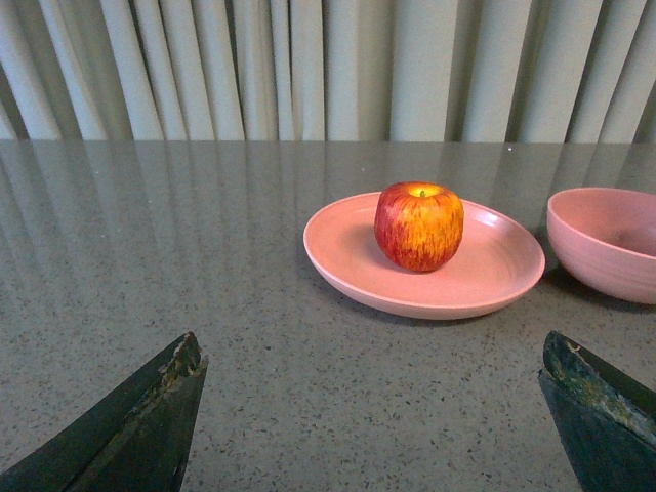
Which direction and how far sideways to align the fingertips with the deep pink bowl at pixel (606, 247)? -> right 17.5 centimetres
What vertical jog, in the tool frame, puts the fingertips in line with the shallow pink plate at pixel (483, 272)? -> down 11.3 centimetres
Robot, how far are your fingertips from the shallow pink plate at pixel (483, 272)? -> 26.2 centimetres
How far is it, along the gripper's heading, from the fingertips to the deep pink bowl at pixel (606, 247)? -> 15.6 centimetres
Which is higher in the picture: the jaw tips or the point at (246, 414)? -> the jaw tips
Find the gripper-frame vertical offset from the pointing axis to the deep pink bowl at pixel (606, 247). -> down 6.2 centimetres
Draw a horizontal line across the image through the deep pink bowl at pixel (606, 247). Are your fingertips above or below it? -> below
